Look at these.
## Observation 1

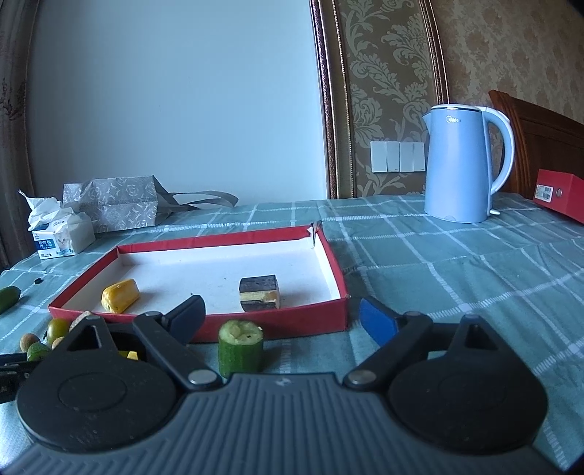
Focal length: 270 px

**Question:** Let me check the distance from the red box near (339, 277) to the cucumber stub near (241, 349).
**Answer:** 11.7 centimetres.

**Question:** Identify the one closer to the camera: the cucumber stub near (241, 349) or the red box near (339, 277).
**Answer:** The cucumber stub.

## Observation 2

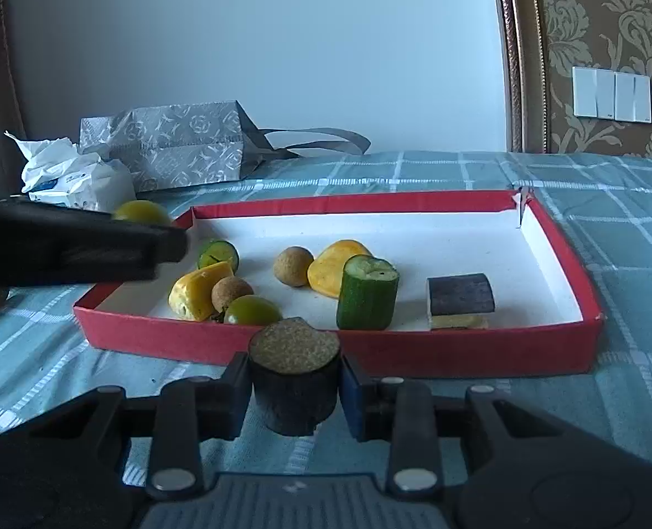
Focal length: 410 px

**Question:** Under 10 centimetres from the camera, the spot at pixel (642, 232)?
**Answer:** No.

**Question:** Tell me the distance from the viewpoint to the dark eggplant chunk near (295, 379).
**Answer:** 12.1 centimetres.

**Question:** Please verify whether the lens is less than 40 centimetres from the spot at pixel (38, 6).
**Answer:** No.

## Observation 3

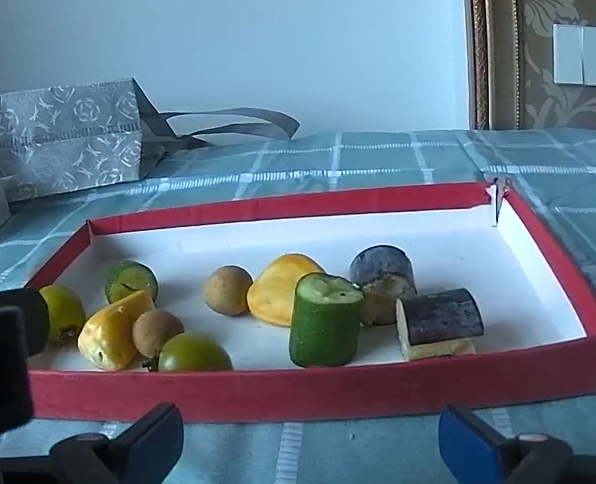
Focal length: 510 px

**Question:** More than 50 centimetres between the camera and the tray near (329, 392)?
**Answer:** No.

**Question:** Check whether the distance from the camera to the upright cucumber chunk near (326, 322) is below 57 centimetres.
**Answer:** Yes.

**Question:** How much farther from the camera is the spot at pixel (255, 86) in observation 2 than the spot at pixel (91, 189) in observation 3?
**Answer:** 23.2 centimetres.

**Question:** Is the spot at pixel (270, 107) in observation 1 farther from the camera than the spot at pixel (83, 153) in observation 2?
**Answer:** Yes.

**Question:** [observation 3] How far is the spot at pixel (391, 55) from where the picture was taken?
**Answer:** 76.5 centimetres.

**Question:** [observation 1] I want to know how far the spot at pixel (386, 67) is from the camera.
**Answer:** 64.2 centimetres.

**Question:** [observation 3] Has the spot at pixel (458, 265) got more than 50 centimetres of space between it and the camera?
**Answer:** No.

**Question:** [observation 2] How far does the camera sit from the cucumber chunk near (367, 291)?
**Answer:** 23.1 centimetres.

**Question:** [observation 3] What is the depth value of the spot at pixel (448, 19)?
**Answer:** 73.2 centimetres.

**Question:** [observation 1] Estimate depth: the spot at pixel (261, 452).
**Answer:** 3.6 centimetres.

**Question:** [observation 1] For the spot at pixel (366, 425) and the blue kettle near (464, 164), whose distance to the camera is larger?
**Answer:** The blue kettle near (464, 164).

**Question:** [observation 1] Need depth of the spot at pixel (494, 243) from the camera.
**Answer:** 34.7 centimetres.

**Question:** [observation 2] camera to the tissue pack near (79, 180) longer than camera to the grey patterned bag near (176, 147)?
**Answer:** No.

